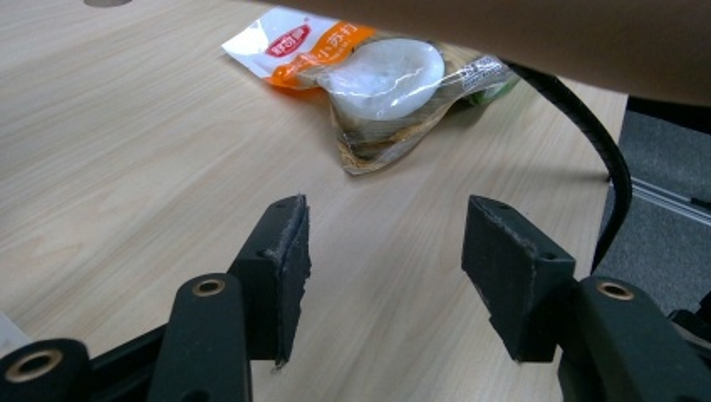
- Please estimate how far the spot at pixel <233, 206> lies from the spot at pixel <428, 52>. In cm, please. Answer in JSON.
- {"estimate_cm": 17.1}
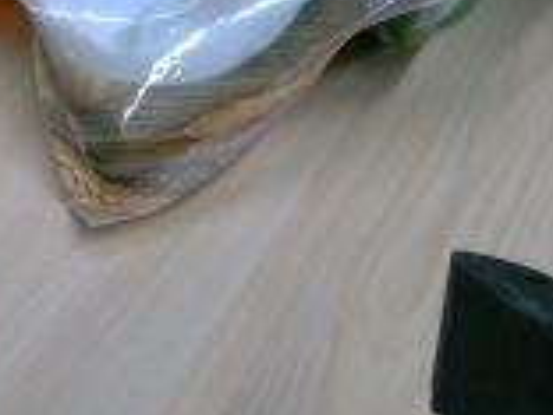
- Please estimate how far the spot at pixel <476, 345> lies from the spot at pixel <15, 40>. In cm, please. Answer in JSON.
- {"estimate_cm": 18.9}
